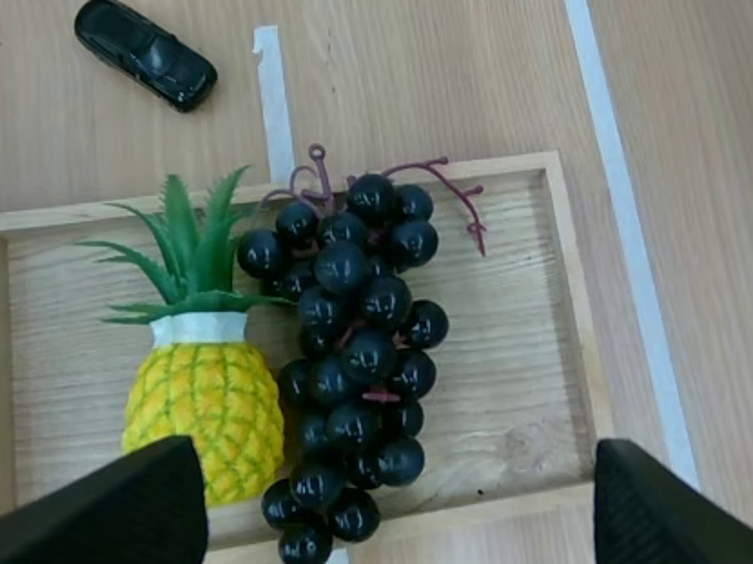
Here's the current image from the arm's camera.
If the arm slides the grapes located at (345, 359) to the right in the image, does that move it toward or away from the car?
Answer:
Away from
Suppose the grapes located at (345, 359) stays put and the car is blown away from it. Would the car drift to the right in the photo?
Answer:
No
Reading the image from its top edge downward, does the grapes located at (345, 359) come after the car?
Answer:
Yes
